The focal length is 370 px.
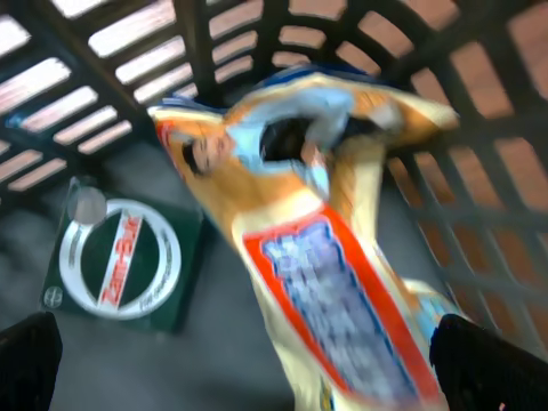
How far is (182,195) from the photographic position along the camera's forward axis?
19.5cm

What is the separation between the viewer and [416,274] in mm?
225

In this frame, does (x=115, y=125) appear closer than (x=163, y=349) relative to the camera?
Yes

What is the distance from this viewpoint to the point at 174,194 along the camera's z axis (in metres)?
0.20

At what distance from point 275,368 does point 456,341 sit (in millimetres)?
141

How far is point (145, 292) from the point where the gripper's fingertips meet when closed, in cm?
9.7

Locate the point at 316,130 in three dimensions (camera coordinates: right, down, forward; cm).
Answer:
(1.5, -2.7, 13.4)

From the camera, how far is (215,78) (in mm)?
167

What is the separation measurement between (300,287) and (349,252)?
0.02 metres

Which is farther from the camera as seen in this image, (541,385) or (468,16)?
(468,16)

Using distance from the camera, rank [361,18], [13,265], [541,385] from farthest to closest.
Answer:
[13,265]
[361,18]
[541,385]

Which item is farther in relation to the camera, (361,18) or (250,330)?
(250,330)

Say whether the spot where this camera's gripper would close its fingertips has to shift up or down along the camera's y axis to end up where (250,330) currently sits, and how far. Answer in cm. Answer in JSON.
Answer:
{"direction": "down", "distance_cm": 3.6}

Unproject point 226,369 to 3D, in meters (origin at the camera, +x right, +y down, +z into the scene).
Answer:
(-0.027, 0.092, 0.205)

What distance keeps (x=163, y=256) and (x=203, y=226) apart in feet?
0.09

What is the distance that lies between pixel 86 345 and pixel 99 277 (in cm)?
4.9

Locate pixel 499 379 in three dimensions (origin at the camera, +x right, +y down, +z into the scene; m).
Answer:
(0.045, 0.035, 0.076)

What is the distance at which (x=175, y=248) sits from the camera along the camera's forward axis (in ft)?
0.58

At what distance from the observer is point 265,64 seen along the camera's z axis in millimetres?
179

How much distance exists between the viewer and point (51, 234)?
0.18 metres

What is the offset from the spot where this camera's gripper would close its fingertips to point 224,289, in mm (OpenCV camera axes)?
(-20, 12, 107)

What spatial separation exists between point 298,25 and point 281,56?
2.6cm

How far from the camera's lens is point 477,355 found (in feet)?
0.27

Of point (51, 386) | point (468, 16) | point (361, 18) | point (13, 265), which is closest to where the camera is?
point (51, 386)

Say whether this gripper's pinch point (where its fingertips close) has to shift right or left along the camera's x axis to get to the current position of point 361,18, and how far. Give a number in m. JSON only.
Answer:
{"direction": "right", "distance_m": 0.042}

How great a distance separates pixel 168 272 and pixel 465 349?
0.13 metres

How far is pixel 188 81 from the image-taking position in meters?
0.16
